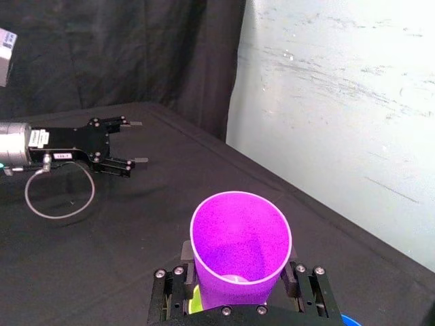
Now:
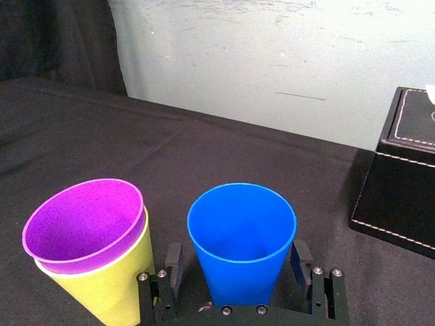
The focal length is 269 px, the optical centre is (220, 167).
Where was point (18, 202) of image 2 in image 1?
[143, 228]
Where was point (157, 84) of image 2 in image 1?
[252, 131]
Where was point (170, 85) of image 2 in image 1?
[264, 136]
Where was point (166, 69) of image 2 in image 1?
[265, 122]
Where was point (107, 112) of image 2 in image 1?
[214, 159]
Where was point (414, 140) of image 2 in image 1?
out of view
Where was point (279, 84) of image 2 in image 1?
[372, 172]
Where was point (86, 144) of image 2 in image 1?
[195, 188]
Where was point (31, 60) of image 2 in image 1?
[161, 89]
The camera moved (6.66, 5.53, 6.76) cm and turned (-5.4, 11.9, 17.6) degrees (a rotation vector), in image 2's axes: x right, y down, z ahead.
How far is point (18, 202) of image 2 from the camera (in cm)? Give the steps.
Match in image 1: (143, 228)
Lens distortion: small
With the camera's turn undone = (143, 228) rotated by (5.4, -11.9, -17.6) degrees = (101, 236)
Parallax in x = 101 - 18 = 83 px
Pixels from centre = 101 - 220 = -119 px
Depth = (focal length * move right - pixels from centre * move ahead) / parallax = (269 * 6.66 - (-119) * 6.76) / 83 = (1791.54 - (-804.44)) / 83 = 2595.98 / 83 = 31.3 cm
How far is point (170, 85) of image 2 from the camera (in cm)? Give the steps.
Match in image 1: (264, 136)
Lens distortion: small
With the camera's turn undone = (264, 136) rotated by (5.4, -11.9, -17.6) degrees = (193, 107)
Parallax in x = 193 - 170 = 23 px
Pixels from centre = 193 - 220 = -27 px
Depth = (focal length * move right - pixels from centre * move ahead) / parallax = (269 * 6.66 - (-27) * 6.76) / 23 = (1791.54 - (-182.52)) / 23 = 1974.06 / 23 = 85.8 cm
